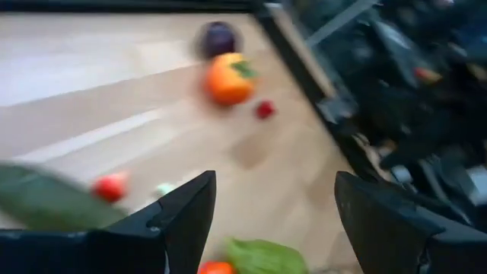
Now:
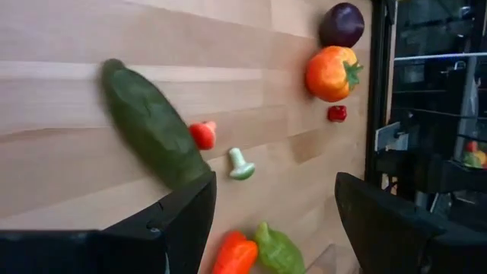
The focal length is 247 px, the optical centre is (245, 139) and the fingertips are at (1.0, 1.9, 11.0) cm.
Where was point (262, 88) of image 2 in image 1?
[169, 122]
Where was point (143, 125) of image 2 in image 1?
[20, 204]
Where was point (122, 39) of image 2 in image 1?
out of view
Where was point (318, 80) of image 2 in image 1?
[218, 90]
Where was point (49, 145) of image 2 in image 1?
out of view
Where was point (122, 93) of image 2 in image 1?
out of view
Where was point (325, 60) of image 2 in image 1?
[214, 72]
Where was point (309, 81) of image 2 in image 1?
[215, 96]
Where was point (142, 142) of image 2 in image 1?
[24, 216]
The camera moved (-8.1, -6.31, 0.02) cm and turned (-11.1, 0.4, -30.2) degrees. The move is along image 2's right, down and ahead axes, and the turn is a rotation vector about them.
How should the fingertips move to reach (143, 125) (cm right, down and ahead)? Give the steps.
Match in image 1: (20, 204)
Lens distortion: small
With the camera's turn undone = (20, 204) rotated by (11.1, -0.4, 30.2) degrees = (24, 34)
Parallax in x = 24 - 143 = -119 px
Pixels from centre = 24 - 245 = -221 px
Depth = (focal length * move right - pixels from centre * move ahead) / parallax = (247 * (-8.1) - (-221) * 0.02) / (-119) = (-2000.7 - (-4.42)) / (-119) = -1996.28 / (-119) = 16.8 cm
Right of the camera = (x - centre x) * depth / focal length = (143 - 245) * 16.8 / 247 = -6.9 cm
Down from the camera = (y - centre y) * depth / focal length = (125 - 139) * 16.8 / 247 = -1.0 cm
Offset = (right, down, depth) - fingertips = (-6.9, -1.0, 16.8) - (1.0, 1.9, 11.0) = (-7.9, -2.9, 5.8) cm
Would the fingertips close on that exact spot? no
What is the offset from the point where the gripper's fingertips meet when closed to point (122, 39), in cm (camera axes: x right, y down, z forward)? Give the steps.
Match in image 1: out of view, so can't triangulate
Depth by eye: about 17.7 cm
Right of the camera = (x - centre x) * depth / focal length = (122 - 245) * 17.7 / 247 = -8.8 cm
Down from the camera = (y - centre y) * depth / focal length = (39 - 139) * 17.7 / 247 = -7.2 cm
Offset = (right, down, depth) - fingertips = (-8.8, -7.2, 17.7) - (1.0, 1.9, 11.0) = (-9.8, -9.1, 6.7) cm
Would the fingertips close on that exact spot? no
